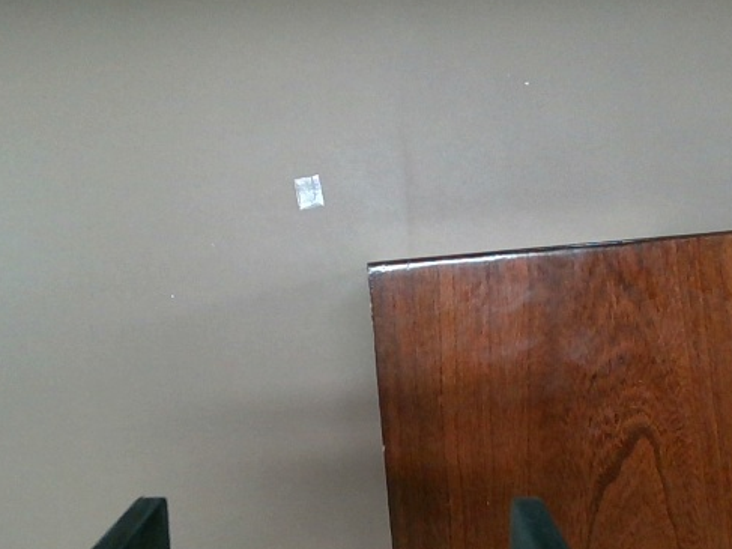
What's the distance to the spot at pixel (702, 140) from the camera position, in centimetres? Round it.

55 cm

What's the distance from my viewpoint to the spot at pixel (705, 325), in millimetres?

342 mm

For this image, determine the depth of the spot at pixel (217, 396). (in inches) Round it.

22 in

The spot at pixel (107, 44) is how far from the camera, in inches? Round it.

22 in

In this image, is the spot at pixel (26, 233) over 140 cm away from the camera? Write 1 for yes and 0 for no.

0

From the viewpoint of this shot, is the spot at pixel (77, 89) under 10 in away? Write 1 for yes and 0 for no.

0

